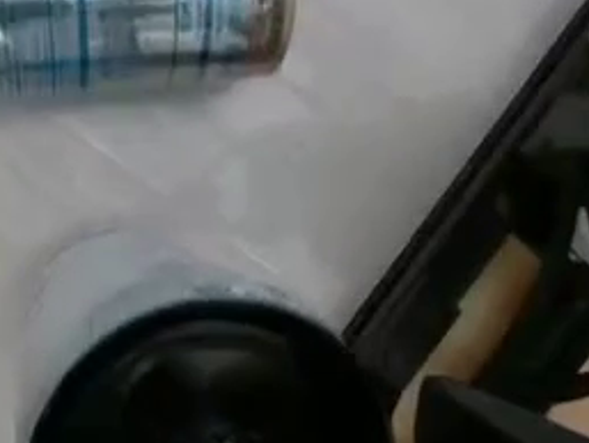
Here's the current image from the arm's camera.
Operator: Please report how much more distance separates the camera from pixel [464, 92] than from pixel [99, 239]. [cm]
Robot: 4.6 centimeters
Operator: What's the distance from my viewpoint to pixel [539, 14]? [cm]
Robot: 30.1 centimeters
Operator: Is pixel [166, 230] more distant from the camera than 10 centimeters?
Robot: Yes
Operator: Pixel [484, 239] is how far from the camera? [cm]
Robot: 28.2 centimeters
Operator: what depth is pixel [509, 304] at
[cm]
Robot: 29.9 centimeters
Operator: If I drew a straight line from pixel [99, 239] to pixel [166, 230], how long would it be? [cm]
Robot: 2.4 centimeters
